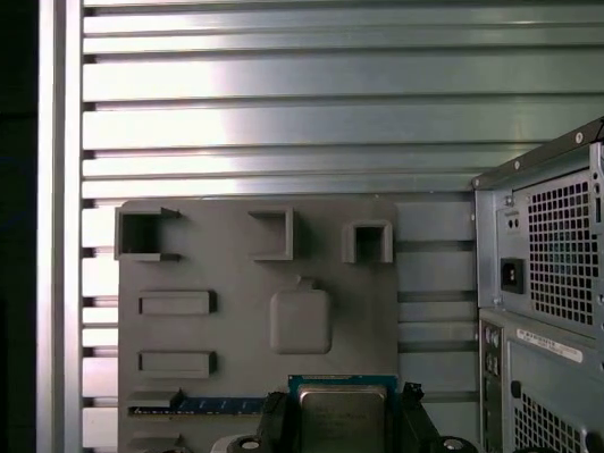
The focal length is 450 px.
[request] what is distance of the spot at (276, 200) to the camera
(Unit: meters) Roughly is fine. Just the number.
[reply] 0.36
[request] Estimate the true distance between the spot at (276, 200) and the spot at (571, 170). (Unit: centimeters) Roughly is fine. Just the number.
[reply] 21
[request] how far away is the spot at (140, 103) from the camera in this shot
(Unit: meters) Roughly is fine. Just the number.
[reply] 0.38
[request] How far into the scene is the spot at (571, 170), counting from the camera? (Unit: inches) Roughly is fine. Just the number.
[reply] 9
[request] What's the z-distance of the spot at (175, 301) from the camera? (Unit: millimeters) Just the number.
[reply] 347
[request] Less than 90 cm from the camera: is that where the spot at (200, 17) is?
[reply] yes
